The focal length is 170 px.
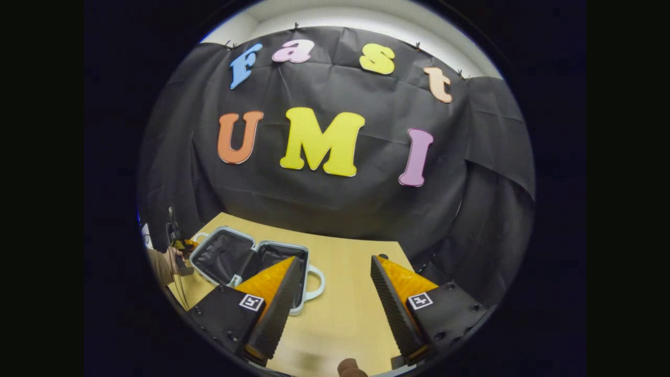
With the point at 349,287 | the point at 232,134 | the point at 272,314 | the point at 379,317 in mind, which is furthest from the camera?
the point at 232,134

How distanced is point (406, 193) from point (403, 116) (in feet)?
1.475

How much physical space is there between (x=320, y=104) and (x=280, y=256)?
0.785 metres

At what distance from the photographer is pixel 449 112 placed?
25.97 inches

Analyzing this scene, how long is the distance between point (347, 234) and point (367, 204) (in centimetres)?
22.4

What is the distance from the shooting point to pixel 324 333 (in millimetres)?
387

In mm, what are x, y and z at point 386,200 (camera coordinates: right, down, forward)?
(279, -26, 840)

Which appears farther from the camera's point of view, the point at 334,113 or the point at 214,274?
the point at 334,113

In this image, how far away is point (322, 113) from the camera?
69.0 centimetres

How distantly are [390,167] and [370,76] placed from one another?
21.24 inches

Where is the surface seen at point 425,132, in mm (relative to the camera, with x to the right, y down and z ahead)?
(474, -413, 701)

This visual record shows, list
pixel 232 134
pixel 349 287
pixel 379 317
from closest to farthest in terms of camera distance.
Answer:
pixel 379 317 < pixel 349 287 < pixel 232 134

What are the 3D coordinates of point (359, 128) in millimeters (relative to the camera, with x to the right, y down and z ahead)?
(126, -393, 703)

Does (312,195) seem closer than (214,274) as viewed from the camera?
No

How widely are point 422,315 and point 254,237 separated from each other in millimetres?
884

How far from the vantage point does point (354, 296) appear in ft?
1.839

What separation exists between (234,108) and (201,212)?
0.833 m

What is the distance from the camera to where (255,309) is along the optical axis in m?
0.062

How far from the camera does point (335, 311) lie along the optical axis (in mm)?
485

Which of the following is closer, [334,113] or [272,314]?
[272,314]

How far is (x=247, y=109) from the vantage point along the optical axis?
71.5cm

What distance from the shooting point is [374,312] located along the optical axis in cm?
48.7

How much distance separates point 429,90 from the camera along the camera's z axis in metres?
0.618
